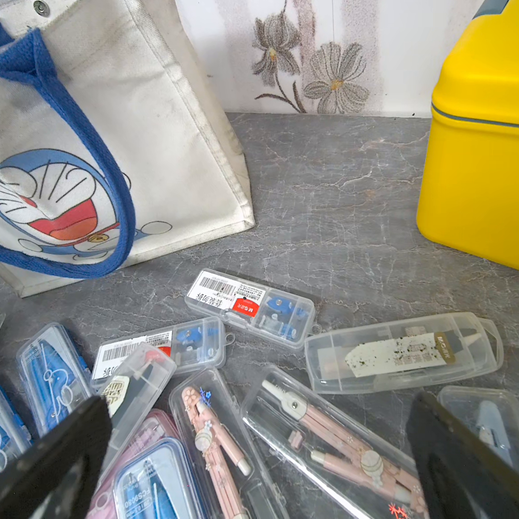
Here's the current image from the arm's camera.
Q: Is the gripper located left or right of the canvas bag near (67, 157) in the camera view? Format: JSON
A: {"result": "right"}
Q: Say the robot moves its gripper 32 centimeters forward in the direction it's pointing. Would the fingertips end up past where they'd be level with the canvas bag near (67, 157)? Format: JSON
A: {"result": true}
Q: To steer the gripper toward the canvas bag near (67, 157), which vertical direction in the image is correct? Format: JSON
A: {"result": "up"}
